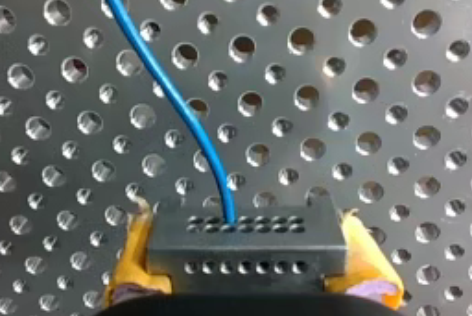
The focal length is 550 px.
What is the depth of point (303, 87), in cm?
20.0
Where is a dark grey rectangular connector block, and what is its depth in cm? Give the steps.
Position in the image: (270, 254)
Endpoints: (147, 250), (343, 244)
Size in the image = √((343 − 147)² + (250 − 244)²) = 196 px
Physical size ≈ 4.3 cm
Distance from the camera = focal length × physical size ÷ size in the image = 550 × 4.3 ÷ 196 = 12.1 cm
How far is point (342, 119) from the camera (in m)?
0.20
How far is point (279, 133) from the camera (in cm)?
20.3
